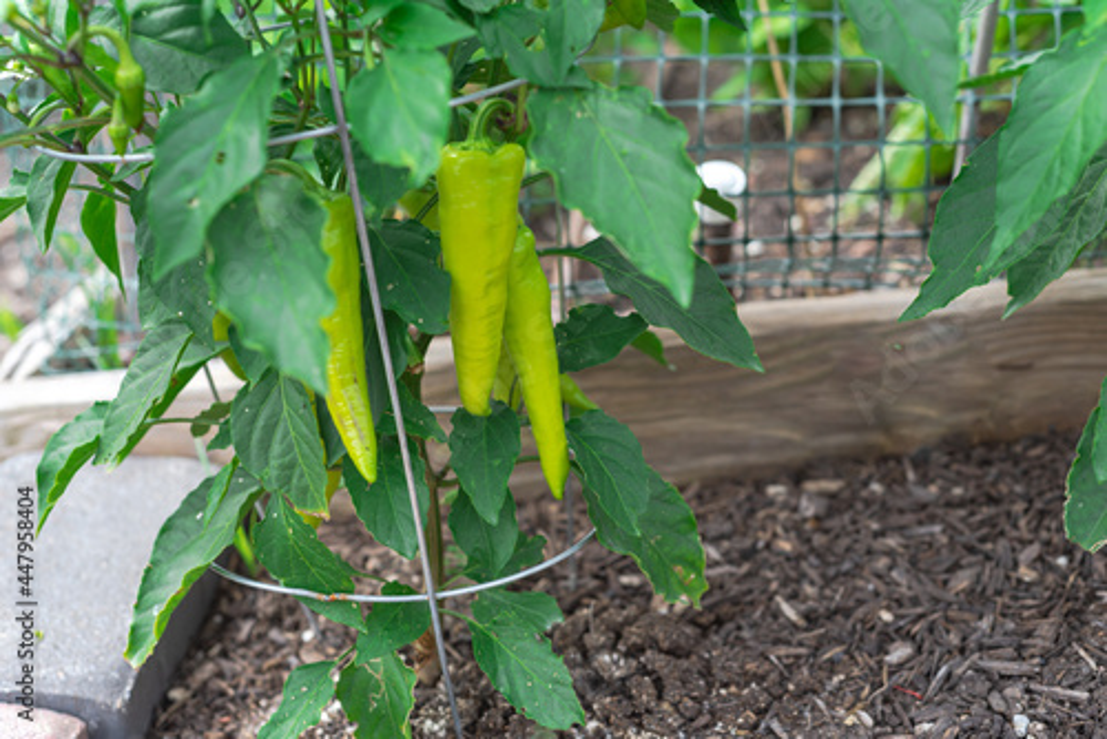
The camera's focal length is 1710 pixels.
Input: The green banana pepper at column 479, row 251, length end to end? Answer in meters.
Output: It's 0.155m long.
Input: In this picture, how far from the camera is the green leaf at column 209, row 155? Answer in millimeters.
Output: 746mm from the camera.
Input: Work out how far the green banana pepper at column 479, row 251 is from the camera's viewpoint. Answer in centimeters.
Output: Maybe 85.3cm.
